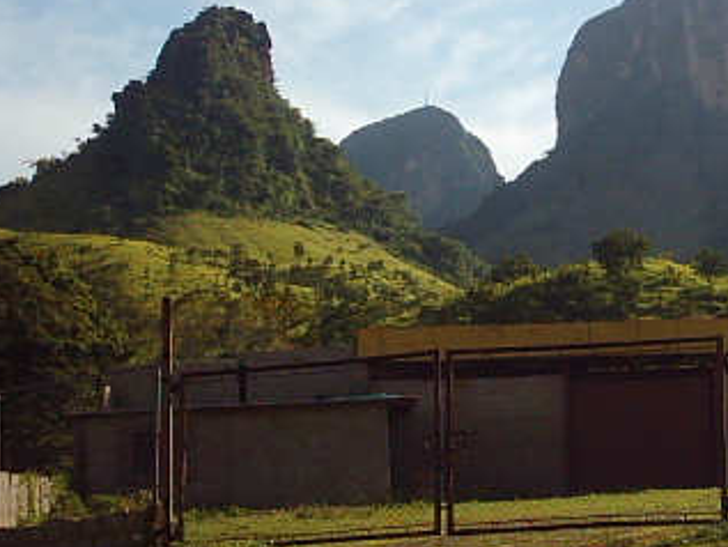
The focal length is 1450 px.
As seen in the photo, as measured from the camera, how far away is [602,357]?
104 feet

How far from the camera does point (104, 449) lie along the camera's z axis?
2982cm

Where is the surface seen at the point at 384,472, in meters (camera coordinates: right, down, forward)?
(0.39, 3.59, 26.71)

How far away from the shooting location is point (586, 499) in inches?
929

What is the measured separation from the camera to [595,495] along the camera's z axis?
2647cm

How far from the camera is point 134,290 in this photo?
64547 mm

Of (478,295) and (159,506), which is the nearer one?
(159,506)

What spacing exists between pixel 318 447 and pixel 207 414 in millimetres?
2050

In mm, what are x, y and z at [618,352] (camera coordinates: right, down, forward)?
(5586, 1738, 31790)

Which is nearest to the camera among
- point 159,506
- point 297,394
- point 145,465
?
point 159,506

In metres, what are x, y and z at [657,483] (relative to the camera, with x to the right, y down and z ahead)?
(5.94, 4.24, 29.44)

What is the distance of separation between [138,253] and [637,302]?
101 feet

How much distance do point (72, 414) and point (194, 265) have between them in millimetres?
47549

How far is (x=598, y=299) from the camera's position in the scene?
5176cm

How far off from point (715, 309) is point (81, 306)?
869 inches

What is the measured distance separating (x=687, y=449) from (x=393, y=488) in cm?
618

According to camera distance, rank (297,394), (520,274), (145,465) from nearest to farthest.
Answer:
(145,465)
(297,394)
(520,274)

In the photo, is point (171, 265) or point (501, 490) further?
point (171, 265)

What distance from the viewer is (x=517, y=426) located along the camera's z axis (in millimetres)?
31029

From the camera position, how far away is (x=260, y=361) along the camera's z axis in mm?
34401

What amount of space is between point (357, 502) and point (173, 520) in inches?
407

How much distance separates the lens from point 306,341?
53.4 m

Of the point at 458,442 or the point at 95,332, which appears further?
the point at 95,332
